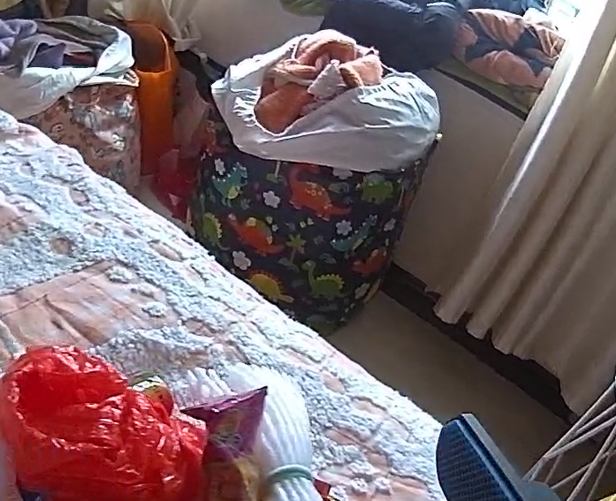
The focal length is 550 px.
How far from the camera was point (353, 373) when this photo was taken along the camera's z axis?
0.385 meters

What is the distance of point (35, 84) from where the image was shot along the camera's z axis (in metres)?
1.037

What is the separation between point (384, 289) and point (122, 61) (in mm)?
959

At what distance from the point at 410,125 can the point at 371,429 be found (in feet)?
2.852

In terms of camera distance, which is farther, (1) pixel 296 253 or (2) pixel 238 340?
(1) pixel 296 253

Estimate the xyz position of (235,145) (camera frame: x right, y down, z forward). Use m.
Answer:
(-0.154, -0.230, 1.168)

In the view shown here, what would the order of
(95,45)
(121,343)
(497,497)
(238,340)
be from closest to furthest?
(497,497)
(121,343)
(238,340)
(95,45)

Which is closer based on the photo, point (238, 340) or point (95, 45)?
point (238, 340)

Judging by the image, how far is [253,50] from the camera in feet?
5.244

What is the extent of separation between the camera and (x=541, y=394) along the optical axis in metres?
1.439

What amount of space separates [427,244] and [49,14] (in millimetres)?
1325

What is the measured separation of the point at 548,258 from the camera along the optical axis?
1251mm

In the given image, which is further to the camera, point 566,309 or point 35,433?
point 566,309

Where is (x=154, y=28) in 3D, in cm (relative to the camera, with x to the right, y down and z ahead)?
(-41.9, -64.6, 143.4)

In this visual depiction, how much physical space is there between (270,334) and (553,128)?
1.027m

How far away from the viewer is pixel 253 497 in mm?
183

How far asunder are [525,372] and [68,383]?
59.19 inches

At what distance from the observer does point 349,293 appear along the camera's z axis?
1274 mm

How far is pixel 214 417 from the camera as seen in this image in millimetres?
187

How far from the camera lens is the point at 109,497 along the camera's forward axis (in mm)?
147

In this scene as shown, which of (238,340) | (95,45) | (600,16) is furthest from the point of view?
(95,45)

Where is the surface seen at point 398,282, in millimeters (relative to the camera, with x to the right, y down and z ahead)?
(259, 88, 1547)

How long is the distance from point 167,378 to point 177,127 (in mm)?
1380
